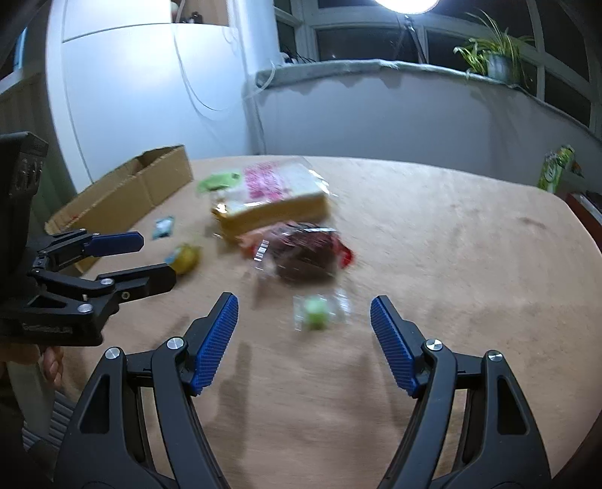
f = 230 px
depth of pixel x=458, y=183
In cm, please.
25.8 centimetres.
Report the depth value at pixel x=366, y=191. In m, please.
0.258 metres.
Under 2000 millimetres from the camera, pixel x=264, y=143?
Yep.
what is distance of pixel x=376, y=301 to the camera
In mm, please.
106 millimetres.
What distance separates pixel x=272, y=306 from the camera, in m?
0.147 metres.
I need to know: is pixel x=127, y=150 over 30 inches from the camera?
Nope.
